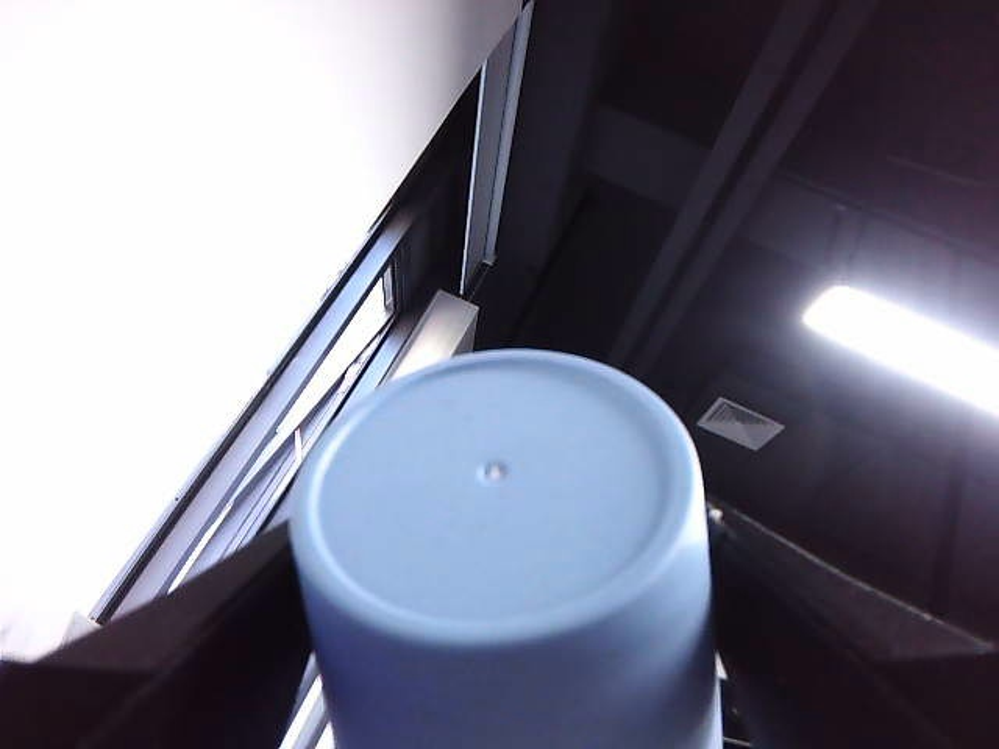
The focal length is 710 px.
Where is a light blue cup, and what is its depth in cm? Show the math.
Position in the image: (501, 534)
Opposite edges: (300, 570), (706, 542)
Apparent span = sqrt((706 - 300)^2 + (570 - 542)^2) = 407 px
Actual span: about 5.4 cm
Depth = focal length * actual span / apparent span = 710 * 5.4 / 407 = 9.4 cm
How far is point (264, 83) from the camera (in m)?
1.179
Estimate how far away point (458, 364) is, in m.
0.119
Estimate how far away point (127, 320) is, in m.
1.103
